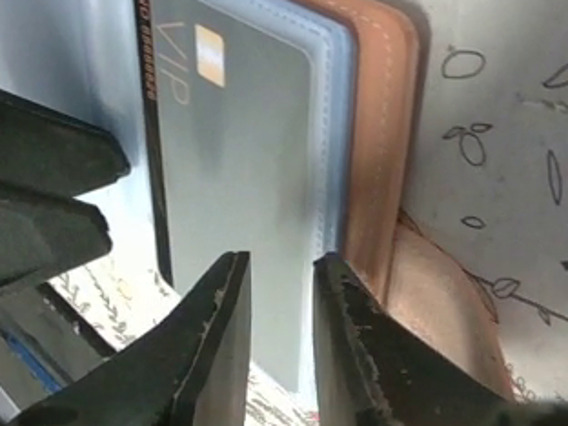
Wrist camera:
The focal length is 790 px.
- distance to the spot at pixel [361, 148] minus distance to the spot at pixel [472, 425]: 6.6 cm.
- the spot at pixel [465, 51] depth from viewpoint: 11.9 cm.
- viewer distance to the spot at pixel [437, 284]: 14.1 cm.
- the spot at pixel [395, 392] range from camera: 8.1 cm.
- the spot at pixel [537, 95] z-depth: 11.2 cm.
